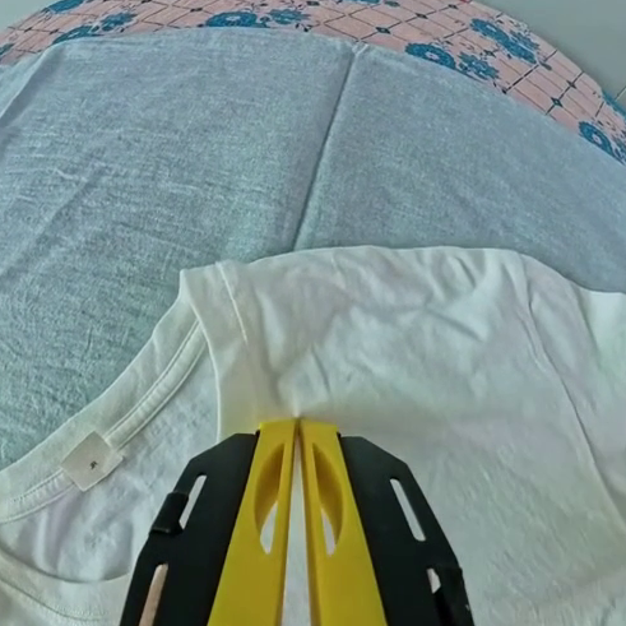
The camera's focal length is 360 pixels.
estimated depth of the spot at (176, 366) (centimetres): 22.1
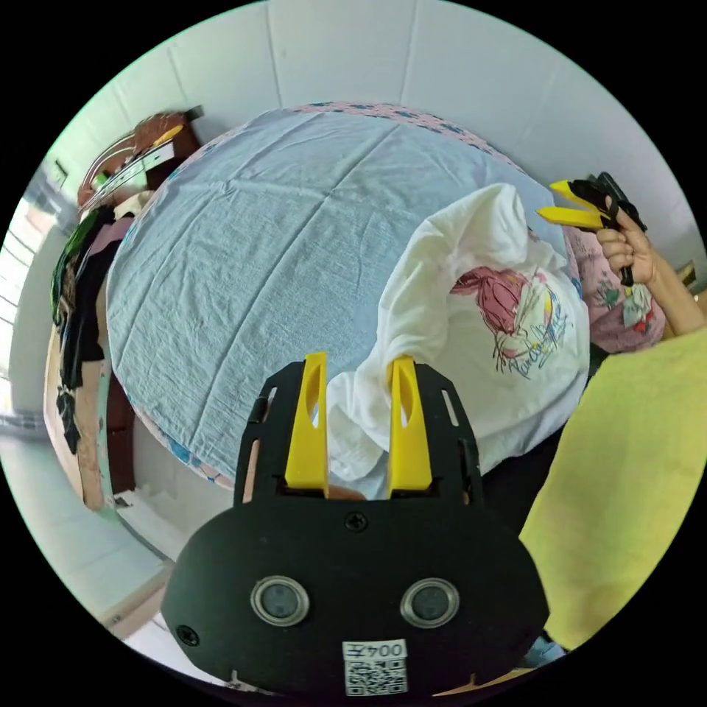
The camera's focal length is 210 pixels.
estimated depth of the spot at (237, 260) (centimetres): 36.8
